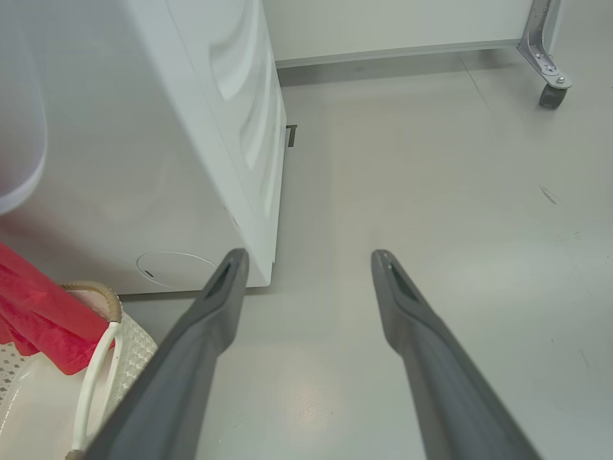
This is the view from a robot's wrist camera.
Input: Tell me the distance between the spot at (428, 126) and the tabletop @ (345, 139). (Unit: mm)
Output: No tabletop in view, so I can't say.
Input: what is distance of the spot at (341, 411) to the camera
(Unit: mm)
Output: Close to 353 millimeters.
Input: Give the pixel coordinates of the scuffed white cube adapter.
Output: The camera can't see the scuffed white cube adapter from here.
